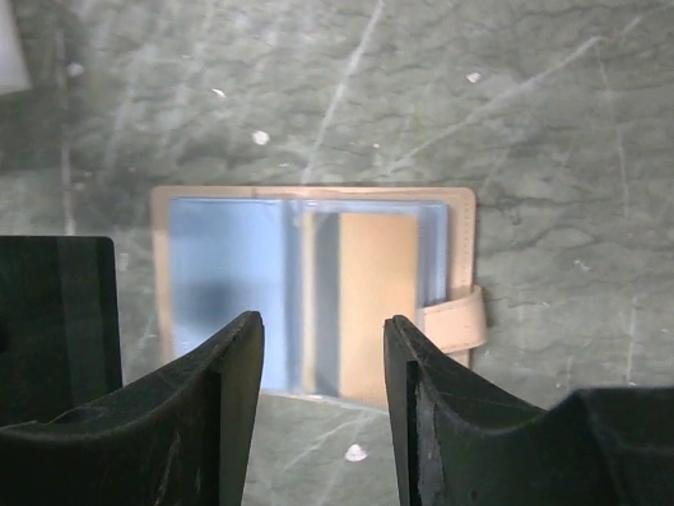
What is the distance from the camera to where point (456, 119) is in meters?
0.207

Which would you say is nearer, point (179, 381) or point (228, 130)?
point (179, 381)

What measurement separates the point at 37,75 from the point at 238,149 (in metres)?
0.127

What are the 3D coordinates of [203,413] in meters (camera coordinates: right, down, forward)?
(-0.024, 0.029, 0.090)

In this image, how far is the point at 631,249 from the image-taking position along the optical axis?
0.194 meters

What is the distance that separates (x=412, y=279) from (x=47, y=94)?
217 millimetres

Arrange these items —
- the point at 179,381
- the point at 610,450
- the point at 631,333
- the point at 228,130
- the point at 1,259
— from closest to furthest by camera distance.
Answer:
the point at 610,450 → the point at 179,381 → the point at 1,259 → the point at 631,333 → the point at 228,130

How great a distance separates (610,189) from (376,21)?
11.7 cm

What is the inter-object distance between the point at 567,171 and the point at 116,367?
190 mm

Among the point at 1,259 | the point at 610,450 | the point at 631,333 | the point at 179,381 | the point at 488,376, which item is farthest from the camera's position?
the point at 488,376

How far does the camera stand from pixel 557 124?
0.643 feet

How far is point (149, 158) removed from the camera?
0.256 meters

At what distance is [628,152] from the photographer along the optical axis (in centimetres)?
19.0

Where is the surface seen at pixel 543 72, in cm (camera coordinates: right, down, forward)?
(8.1, -7.1, 19.5)

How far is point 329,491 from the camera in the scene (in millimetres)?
254

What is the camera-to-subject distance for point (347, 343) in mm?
237

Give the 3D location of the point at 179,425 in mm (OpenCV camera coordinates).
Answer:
(-25, 27, 78)

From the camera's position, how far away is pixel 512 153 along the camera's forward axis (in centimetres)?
20.3

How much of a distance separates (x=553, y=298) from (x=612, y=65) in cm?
9.3

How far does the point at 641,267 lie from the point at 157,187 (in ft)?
0.735

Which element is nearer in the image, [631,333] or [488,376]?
[631,333]

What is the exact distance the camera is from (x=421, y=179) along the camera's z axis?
21.6 centimetres

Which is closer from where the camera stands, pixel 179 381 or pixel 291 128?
pixel 179 381
